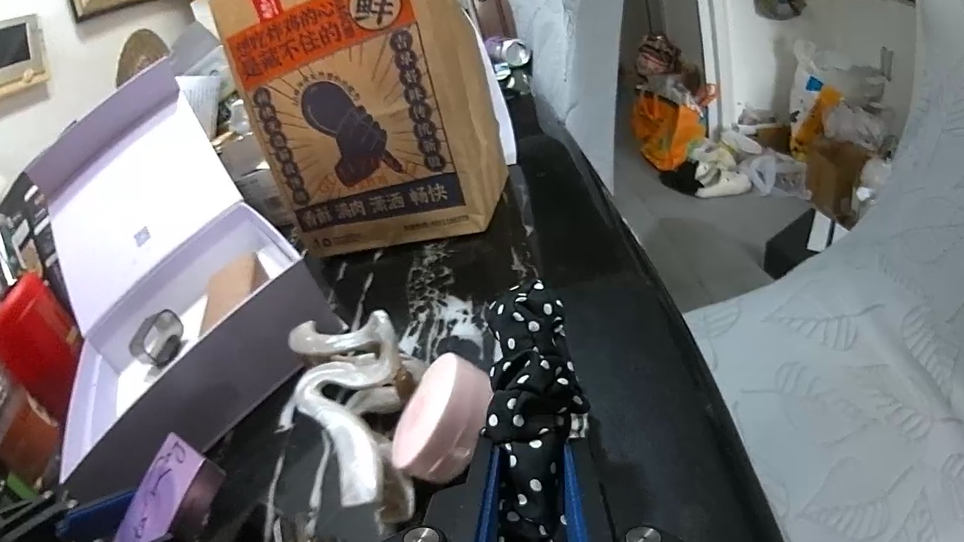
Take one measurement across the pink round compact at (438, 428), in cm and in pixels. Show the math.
Real span ≈ 4.9 cm
Opposite edges: (417, 480), (468, 358)
Apparent span = √((468 - 417)² + (480 - 358)²) = 132 px
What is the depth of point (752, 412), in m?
0.46
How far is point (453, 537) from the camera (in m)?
0.08
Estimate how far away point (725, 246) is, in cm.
137.3
